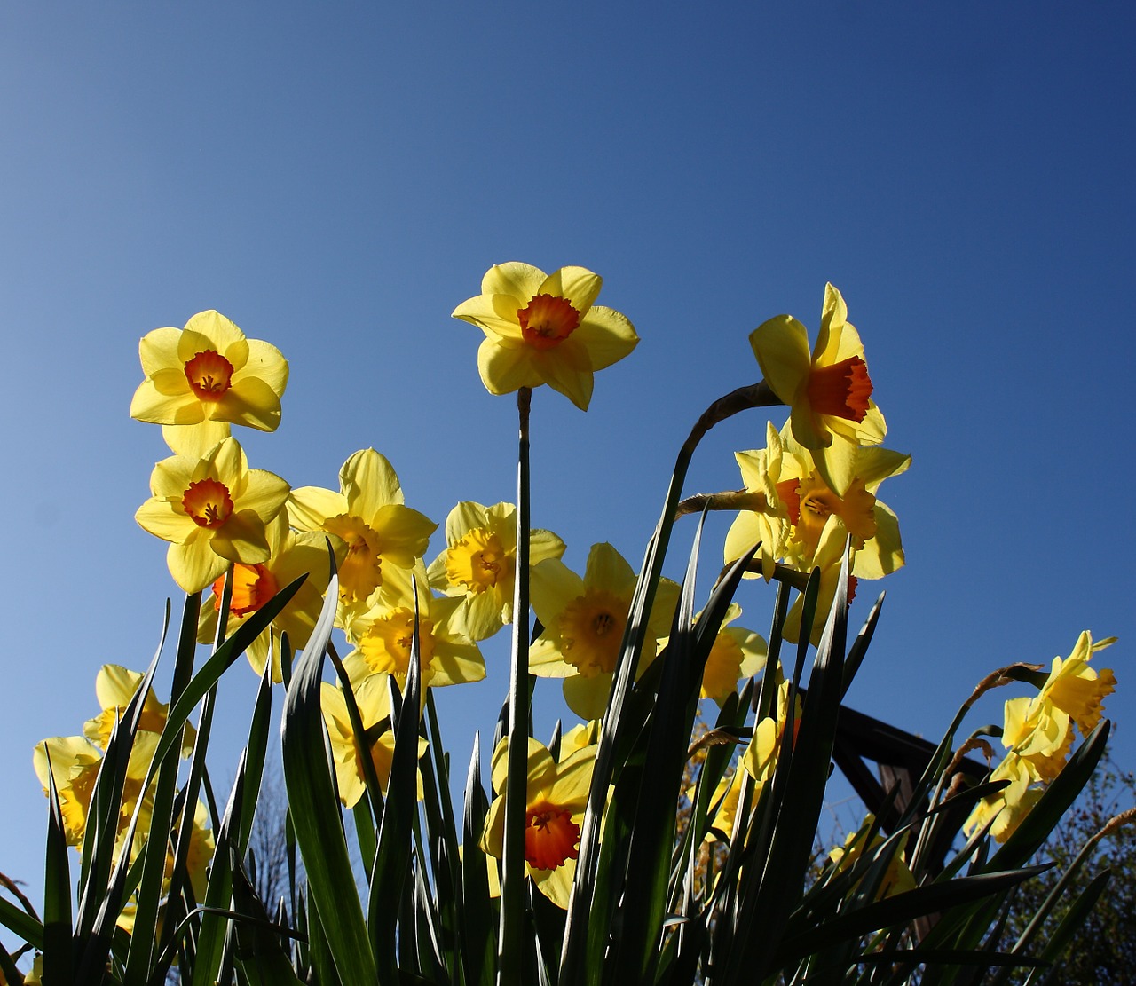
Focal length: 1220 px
Question: How far away from the viewer does the green leaf seen at (396, 815) sit in millimeters? No need to be exact.
Answer: 534 millimeters.

Question: What width must the gripper clear to close on the green leaf seen at (396, 815) in millimeters? No need to be exact.
Answer: 12 millimeters.

Question: How far do you reckon the flower stem seen at (516, 742) is from the green leaf seen at (396, 815) in millimeters? No need to be exact.
Answer: 63 millimeters.

Question: So how far away from us is the flower stem seen at (516, 742) in this picture in millimeters? No need to be exact.
Answer: 559 millimeters.

